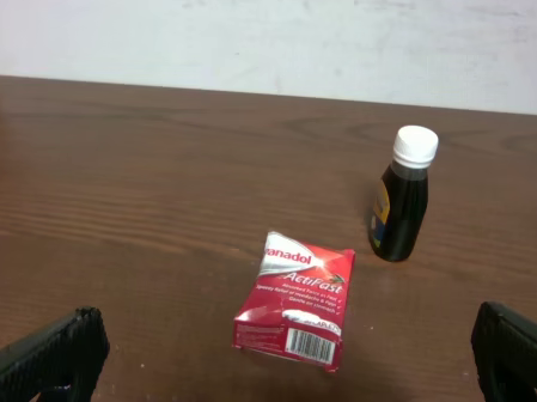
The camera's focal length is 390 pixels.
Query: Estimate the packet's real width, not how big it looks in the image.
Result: 6.2 centimetres
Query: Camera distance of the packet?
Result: 24.2 centimetres
